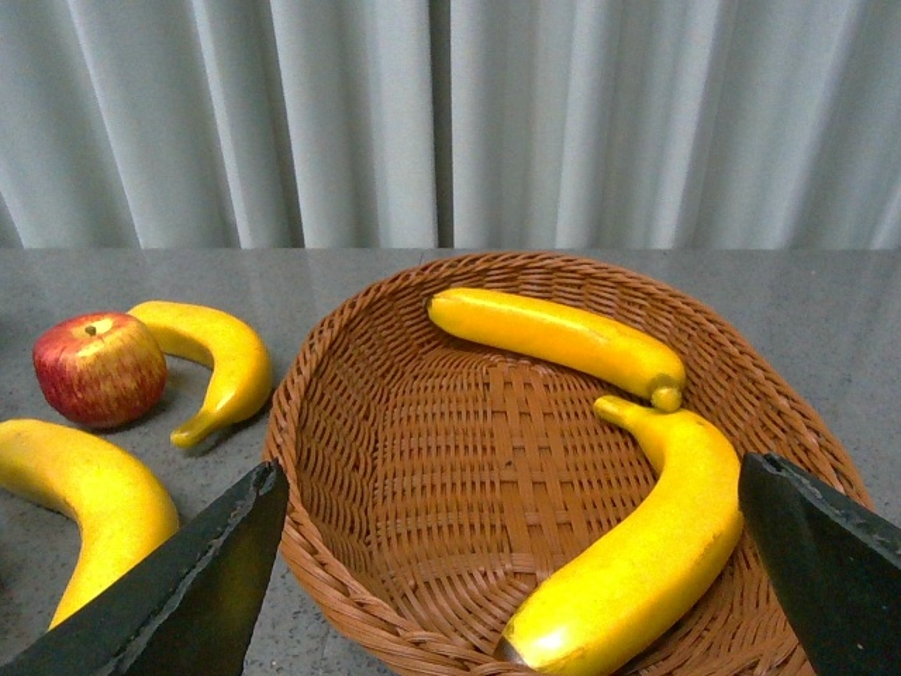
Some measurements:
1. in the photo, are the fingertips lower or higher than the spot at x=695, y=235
lower
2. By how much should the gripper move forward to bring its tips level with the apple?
20.9cm
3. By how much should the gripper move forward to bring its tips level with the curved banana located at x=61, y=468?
13.6cm
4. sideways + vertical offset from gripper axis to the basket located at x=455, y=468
left 0.6cm, down 14.8cm
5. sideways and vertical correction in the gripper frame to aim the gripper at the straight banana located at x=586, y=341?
right 7.9cm, down 11.1cm
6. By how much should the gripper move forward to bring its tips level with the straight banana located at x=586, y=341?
24.2cm
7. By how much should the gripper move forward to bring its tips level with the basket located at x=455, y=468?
16.2cm
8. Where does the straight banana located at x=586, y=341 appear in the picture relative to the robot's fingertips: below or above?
above
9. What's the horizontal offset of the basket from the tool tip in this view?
left 0.6cm
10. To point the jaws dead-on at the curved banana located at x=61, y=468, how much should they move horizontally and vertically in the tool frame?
left 20.7cm, down 12.6cm
